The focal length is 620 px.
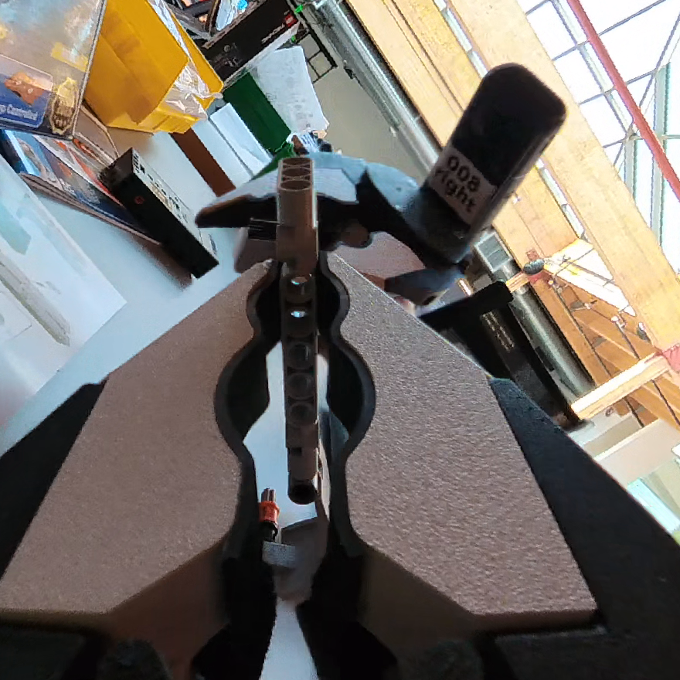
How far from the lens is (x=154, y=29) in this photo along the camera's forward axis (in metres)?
0.531

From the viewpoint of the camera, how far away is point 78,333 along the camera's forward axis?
0.293 metres

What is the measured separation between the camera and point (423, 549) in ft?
0.236

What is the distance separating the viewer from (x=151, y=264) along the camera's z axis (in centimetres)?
44.7

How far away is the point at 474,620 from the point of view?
0.066 m

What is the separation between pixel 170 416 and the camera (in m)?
0.088

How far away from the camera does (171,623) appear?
0.068 meters

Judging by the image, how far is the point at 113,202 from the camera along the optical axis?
1.469ft
